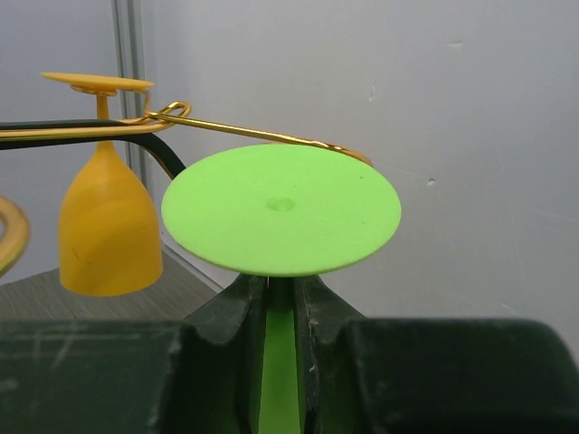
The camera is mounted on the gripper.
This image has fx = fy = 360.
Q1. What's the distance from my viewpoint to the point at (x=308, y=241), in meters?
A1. Roughly 0.096 m.

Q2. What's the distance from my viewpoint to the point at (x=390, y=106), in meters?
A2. Roughly 0.293 m.

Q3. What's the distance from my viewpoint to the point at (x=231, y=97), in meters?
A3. Roughly 0.425 m.

